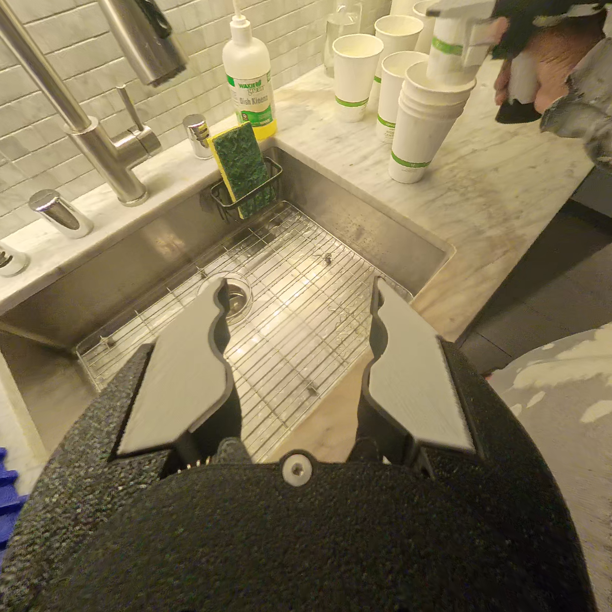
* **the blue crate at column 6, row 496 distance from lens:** 254 millimeters
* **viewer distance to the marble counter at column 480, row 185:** 448 millimeters
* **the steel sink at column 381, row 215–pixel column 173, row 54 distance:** 355 millimeters
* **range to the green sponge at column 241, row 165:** 493 millimeters
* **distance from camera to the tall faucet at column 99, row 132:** 359 millimeters
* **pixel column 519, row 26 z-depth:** 256 millimeters
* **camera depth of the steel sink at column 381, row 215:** 461 millimeters
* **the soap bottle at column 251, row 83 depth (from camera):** 433 millimeters
